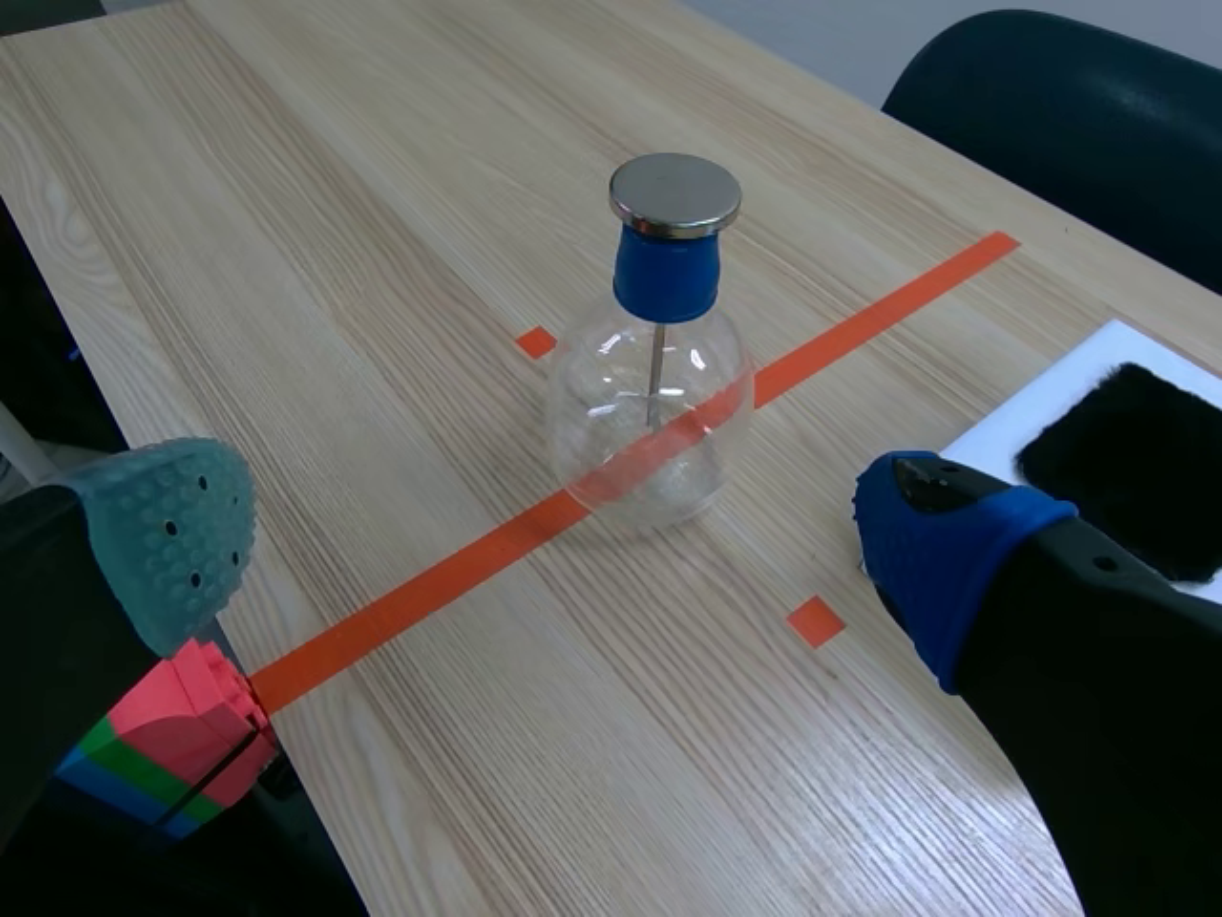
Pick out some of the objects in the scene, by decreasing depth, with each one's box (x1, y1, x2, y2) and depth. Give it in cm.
dark green chair: [884, 11, 1222, 292], 55.6 cm
white board: [941, 321, 1222, 602], 30.0 cm
clear glass bottle: [548, 153, 754, 525], 29.5 cm

